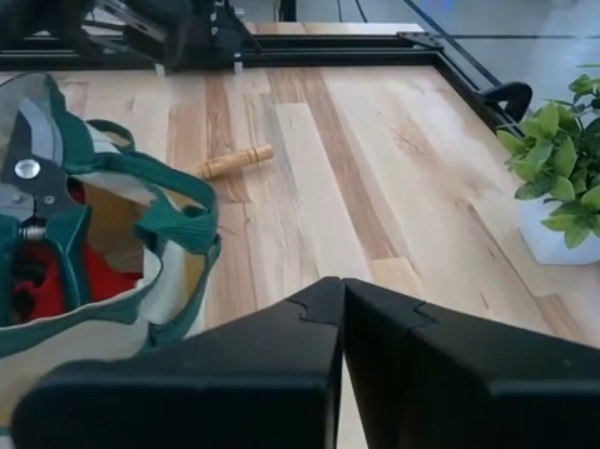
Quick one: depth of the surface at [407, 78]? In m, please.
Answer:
0.613 m
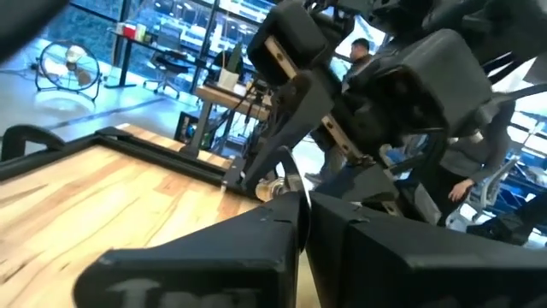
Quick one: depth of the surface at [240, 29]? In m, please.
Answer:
3.787 m
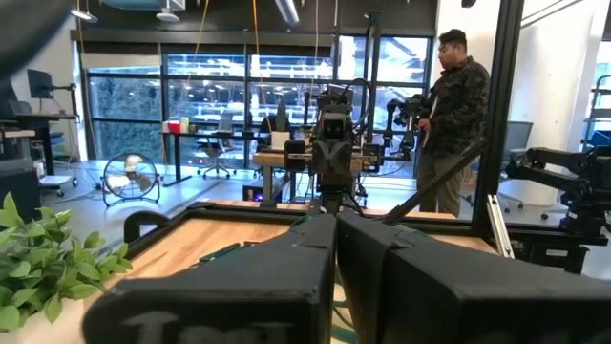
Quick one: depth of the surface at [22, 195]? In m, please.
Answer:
2.897 m
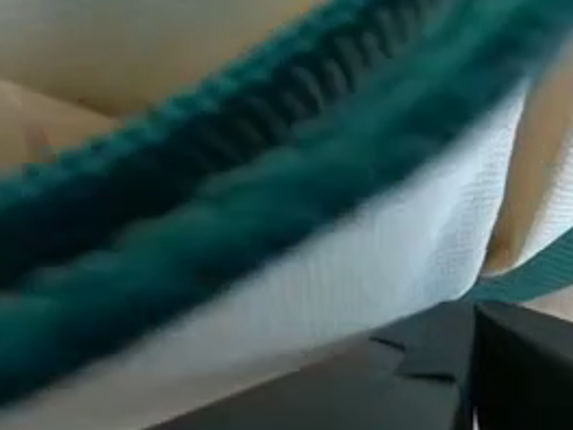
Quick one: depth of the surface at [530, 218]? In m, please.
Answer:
0.103 m
